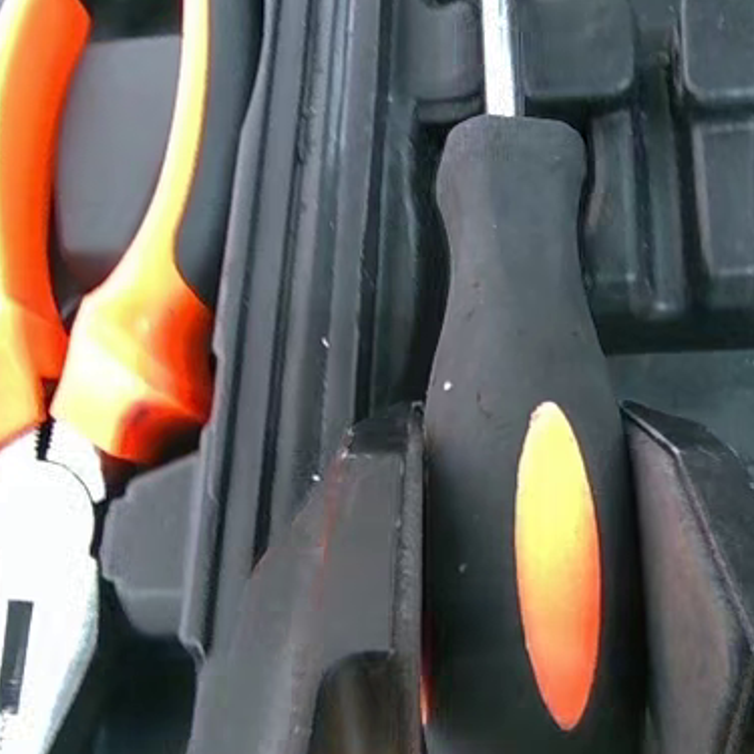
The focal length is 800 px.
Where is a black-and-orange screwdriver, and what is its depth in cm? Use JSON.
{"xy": [523, 509], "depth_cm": 7.5}
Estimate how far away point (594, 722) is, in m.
0.072
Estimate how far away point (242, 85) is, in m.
0.121
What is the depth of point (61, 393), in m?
0.109
